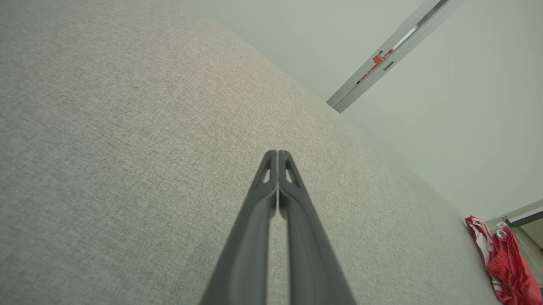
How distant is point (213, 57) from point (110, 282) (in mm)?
280

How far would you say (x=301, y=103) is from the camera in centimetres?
36.7

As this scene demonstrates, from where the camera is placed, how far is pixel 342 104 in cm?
77.8

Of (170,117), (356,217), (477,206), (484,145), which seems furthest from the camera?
(477,206)

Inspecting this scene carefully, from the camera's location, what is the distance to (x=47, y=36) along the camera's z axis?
179 millimetres

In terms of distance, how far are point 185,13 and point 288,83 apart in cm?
21.7

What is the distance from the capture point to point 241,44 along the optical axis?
390mm

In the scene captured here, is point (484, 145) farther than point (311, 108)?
Yes

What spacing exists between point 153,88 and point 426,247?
1.427 feet

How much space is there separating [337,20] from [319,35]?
0.07 metres

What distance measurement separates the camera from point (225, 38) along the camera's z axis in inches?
14.40

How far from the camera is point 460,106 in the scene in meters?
0.69

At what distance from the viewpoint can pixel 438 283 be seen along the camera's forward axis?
27.5cm

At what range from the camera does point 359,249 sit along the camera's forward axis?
230 millimetres

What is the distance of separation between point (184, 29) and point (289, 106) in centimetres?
20.2

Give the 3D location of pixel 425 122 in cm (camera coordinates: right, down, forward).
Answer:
(57.1, -8.5, 75.2)

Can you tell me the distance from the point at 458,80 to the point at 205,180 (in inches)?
33.26

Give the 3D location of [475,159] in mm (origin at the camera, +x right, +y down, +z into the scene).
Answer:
(819, 57, 795)

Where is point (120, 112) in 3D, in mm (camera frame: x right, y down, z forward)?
(-130, -28, 173)

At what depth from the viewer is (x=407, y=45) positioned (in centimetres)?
61.9

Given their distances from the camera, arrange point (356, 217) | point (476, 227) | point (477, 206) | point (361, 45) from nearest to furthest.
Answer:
point (356, 217) < point (476, 227) < point (361, 45) < point (477, 206)

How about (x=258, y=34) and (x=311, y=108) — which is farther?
(x=258, y=34)

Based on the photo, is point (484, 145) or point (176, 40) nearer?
point (176, 40)
